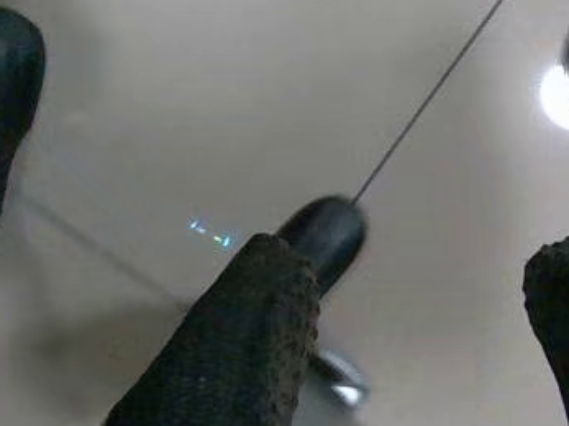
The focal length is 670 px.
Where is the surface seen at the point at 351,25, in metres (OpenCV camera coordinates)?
(0.062, -0.172, 0.602)

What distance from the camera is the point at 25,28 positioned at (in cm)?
58.8

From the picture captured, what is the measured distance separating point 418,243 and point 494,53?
195mm

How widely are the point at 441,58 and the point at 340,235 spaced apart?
0.192 meters

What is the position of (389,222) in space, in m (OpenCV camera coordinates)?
(0.100, 0.009, 0.613)

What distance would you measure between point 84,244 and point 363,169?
0.262 m

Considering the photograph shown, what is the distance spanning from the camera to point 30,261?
0.620 meters

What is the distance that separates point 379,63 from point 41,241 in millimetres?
346

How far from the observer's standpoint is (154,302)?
0.621 metres

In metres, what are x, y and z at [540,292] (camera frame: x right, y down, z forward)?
(0.038, 0.012, 0.094)

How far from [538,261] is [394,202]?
518mm

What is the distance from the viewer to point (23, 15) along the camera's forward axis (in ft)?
1.994

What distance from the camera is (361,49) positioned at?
1.981 feet

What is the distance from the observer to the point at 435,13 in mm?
602

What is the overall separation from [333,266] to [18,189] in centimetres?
28.9

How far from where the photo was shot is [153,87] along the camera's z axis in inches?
23.96

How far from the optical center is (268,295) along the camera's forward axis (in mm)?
82

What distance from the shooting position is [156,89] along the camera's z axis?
0.609 metres
